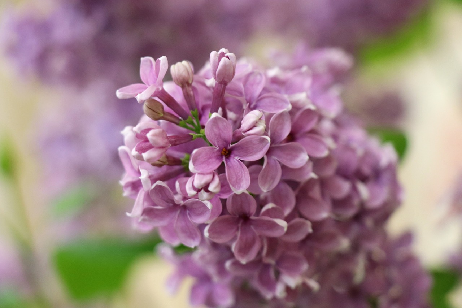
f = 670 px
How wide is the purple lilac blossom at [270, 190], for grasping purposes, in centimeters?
That'd be about 6.7 cm.

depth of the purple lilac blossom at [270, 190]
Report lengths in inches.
The depth is 5.8 in.

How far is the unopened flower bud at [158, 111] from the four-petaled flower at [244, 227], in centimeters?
I'd say 3.1 cm.

